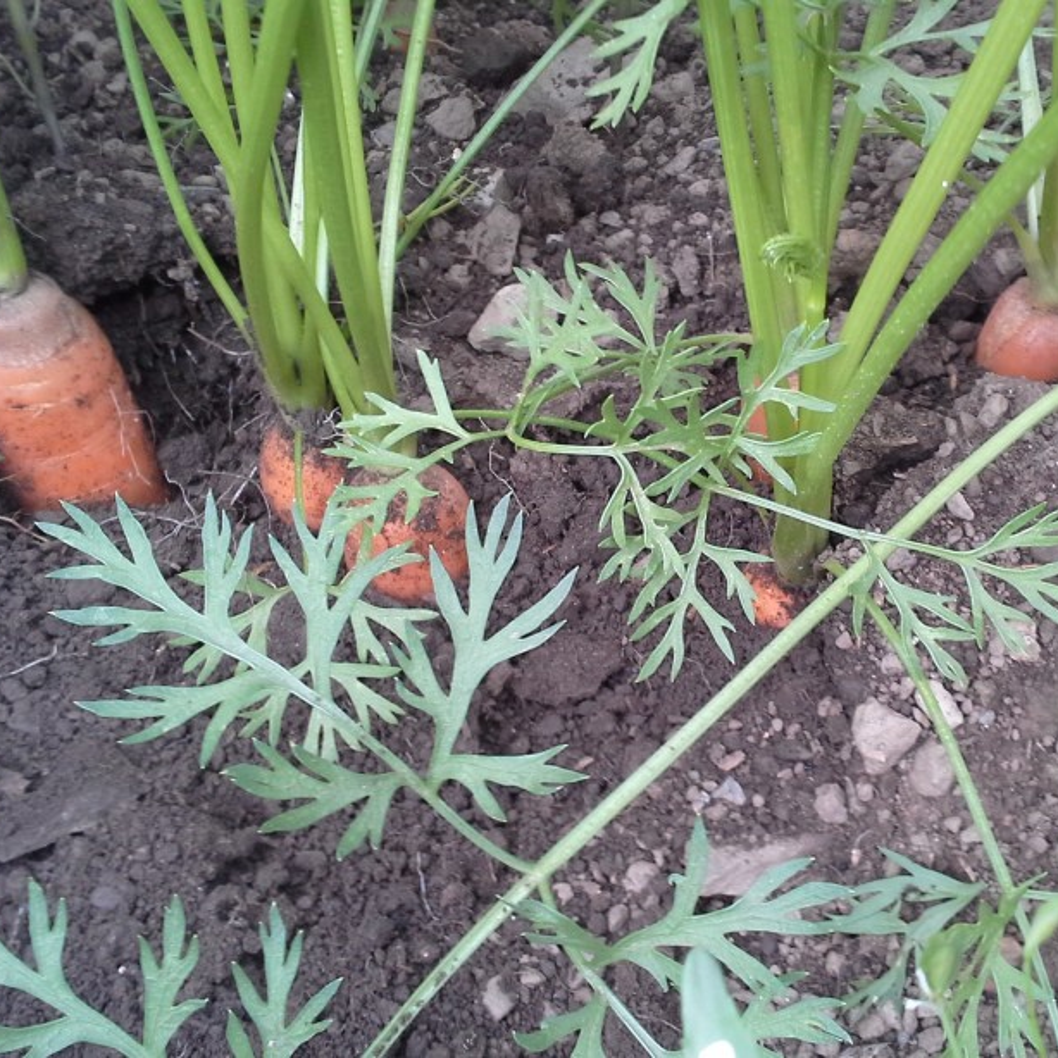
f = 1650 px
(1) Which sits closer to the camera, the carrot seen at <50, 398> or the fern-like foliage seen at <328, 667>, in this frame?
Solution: The fern-like foliage
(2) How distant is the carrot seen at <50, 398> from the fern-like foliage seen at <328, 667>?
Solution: Approx. 14.0 centimetres
